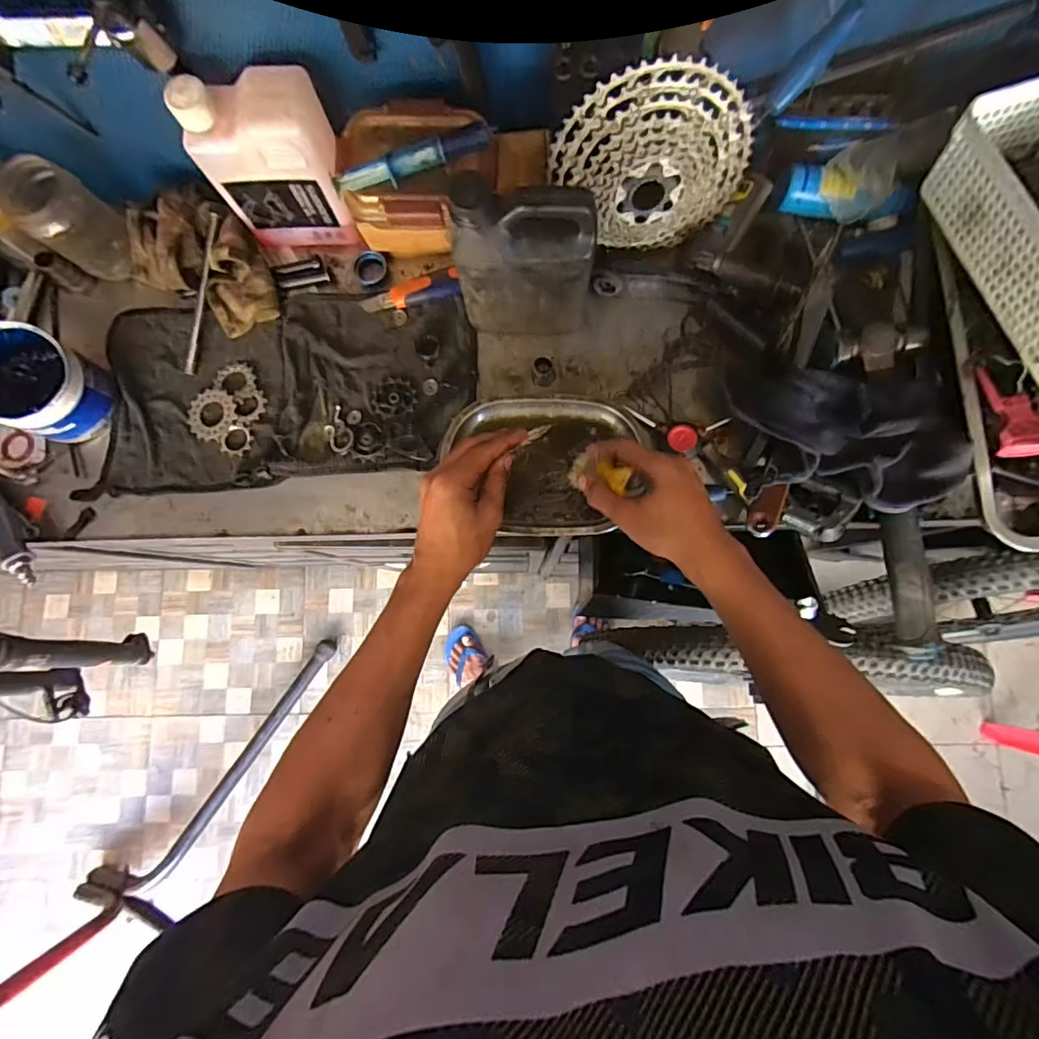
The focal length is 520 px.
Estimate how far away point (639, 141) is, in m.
0.481
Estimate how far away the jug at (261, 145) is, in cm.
53.5
